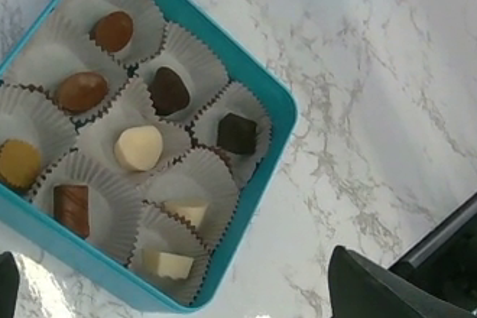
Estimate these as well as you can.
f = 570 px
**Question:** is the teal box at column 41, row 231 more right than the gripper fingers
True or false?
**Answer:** false

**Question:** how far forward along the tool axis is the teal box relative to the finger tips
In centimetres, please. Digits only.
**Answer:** 11

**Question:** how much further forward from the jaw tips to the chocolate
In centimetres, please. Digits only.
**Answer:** 19

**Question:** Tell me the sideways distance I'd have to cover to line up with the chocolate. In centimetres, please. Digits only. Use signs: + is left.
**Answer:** +2

